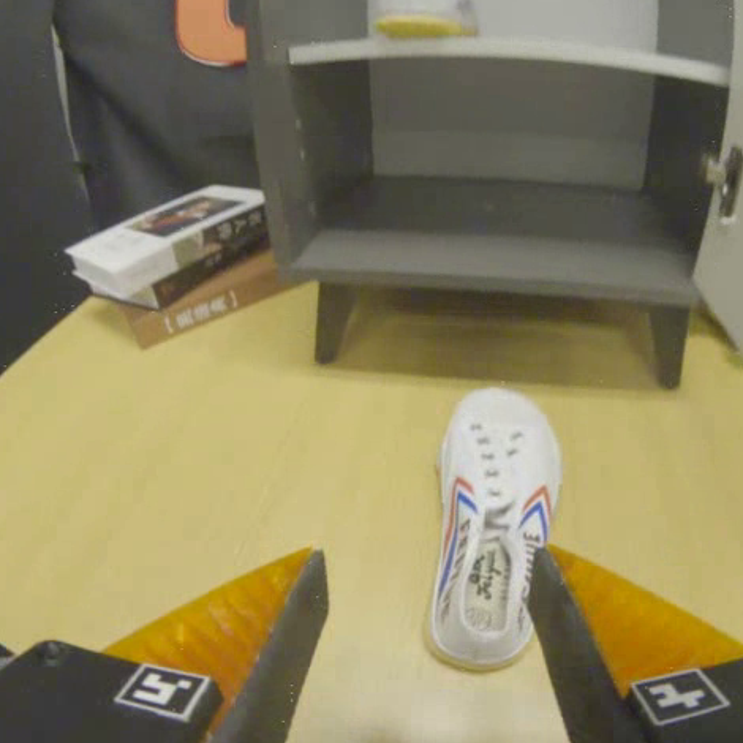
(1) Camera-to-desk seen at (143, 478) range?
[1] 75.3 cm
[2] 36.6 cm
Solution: 2
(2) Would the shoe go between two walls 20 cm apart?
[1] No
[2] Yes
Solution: 2
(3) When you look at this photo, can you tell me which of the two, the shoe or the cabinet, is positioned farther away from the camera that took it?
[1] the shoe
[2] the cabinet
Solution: 2
